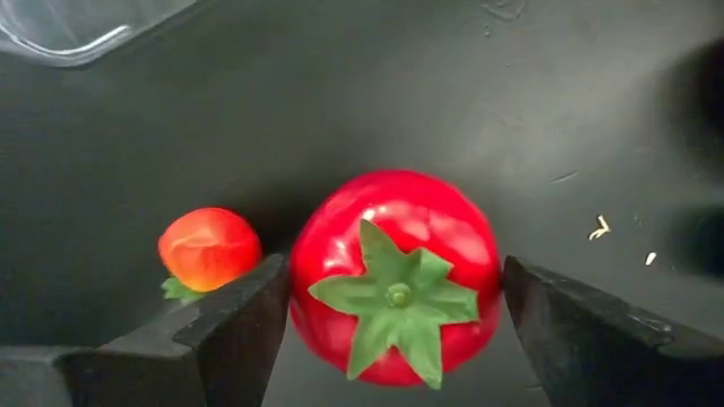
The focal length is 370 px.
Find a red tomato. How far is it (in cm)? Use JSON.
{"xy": [395, 277], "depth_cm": 9.4}
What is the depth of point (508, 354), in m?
0.170
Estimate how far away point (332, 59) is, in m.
0.148
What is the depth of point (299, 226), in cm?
15.5
